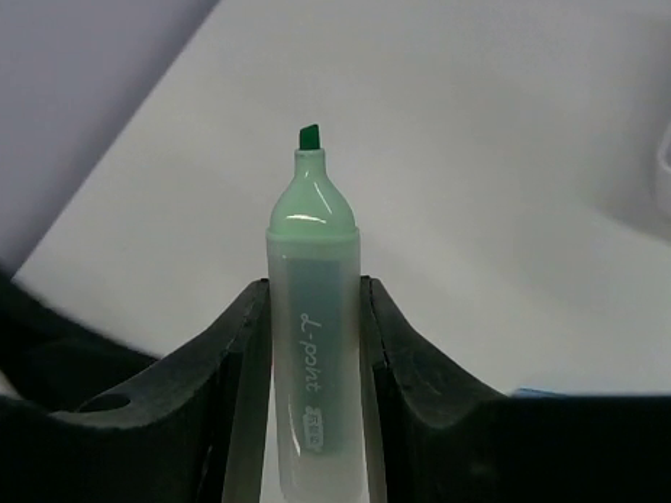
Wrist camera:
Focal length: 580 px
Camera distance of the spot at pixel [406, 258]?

408 mm

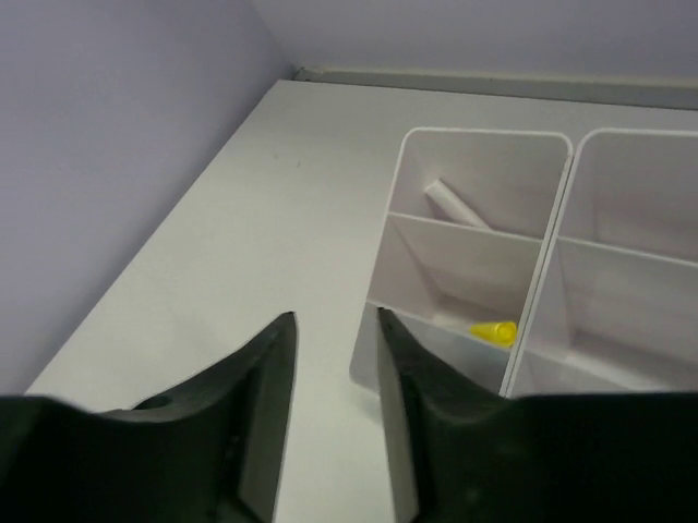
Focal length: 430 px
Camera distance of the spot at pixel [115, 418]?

41 mm

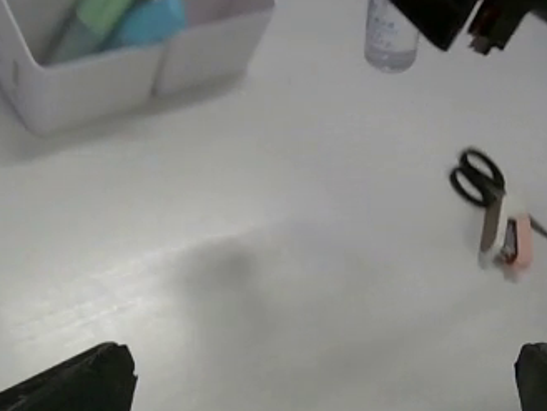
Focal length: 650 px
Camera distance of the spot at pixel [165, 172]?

491 mm

